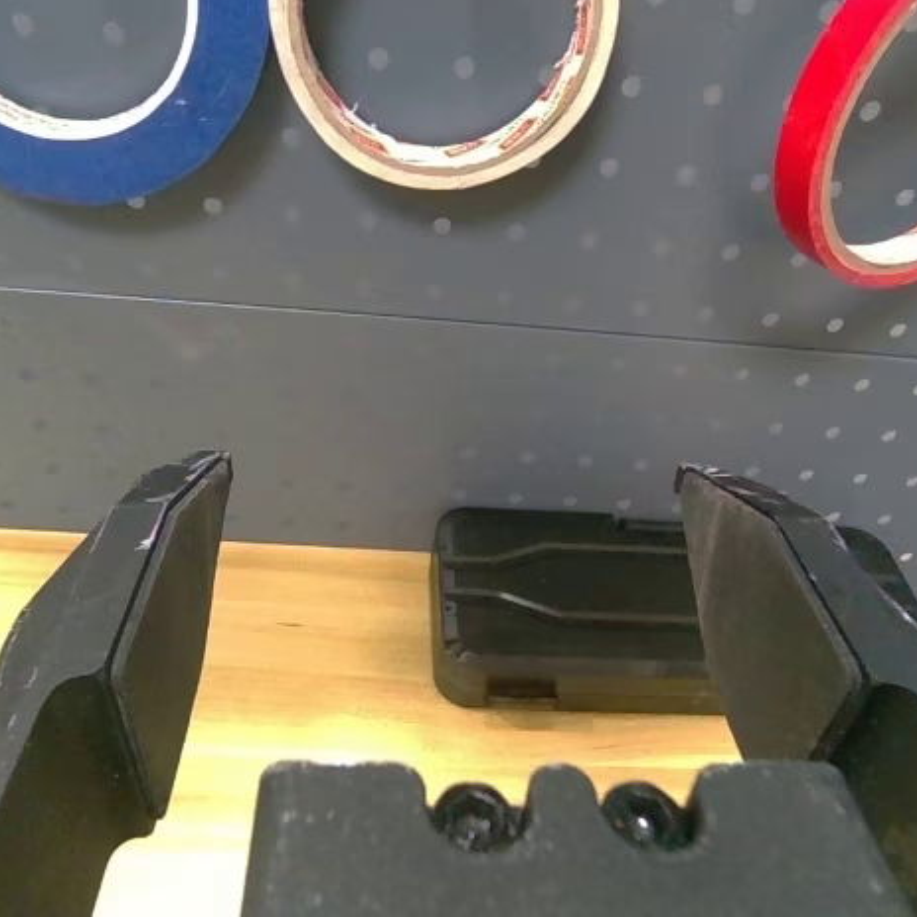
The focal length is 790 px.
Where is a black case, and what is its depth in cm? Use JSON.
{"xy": [558, 609], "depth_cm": 30.6}
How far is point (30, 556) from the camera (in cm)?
34.0
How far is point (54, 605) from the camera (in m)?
0.083
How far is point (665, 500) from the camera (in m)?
0.342
